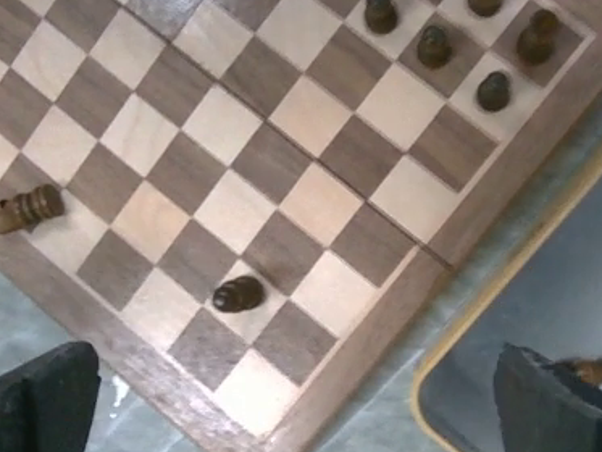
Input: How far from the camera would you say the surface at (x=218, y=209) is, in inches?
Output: 13.4 in
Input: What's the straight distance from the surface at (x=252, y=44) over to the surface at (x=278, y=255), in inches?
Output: 4.0 in
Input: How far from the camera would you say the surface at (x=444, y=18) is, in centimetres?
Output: 32.6 cm
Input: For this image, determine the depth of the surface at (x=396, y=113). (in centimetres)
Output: 32.7 cm
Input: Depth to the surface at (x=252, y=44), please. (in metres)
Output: 0.341 m
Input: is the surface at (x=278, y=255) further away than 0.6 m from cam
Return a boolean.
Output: False
